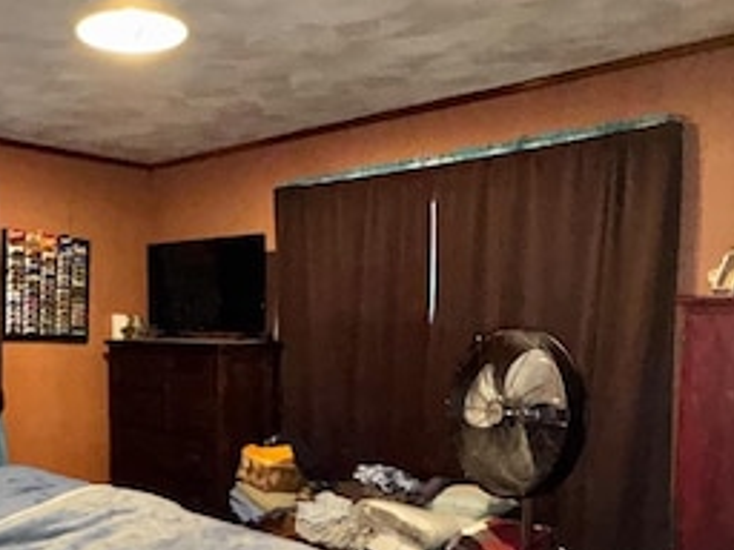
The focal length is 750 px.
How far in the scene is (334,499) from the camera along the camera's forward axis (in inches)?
138

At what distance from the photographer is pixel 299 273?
160 inches

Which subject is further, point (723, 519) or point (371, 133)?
point (371, 133)

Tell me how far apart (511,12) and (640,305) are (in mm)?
1204

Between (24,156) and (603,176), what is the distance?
2.83 meters

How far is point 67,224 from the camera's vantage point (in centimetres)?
418

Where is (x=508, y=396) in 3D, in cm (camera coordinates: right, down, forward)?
(39, 39, 243)

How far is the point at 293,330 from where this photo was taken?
407 cm

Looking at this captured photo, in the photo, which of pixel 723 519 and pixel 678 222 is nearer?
pixel 723 519

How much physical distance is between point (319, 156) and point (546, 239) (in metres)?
1.28

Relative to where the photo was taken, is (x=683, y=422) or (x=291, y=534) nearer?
(x=683, y=422)

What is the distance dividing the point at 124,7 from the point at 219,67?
0.65 meters

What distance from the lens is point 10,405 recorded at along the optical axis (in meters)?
3.81

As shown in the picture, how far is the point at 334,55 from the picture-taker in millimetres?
2942

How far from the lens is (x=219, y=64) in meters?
2.91

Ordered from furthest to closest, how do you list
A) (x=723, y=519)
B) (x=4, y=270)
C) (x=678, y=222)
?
(x=4, y=270) > (x=678, y=222) > (x=723, y=519)

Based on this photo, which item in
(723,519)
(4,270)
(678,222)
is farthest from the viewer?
(4,270)

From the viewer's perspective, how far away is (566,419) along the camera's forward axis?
2.31 m

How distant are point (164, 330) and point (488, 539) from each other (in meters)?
2.37

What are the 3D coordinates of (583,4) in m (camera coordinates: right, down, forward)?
(0.59, -0.79, 2.70)

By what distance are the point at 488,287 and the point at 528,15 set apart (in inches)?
45.8

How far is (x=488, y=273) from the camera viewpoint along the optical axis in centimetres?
351

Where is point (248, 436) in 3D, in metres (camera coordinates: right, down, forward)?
(-0.67, 0.89, 4.00)
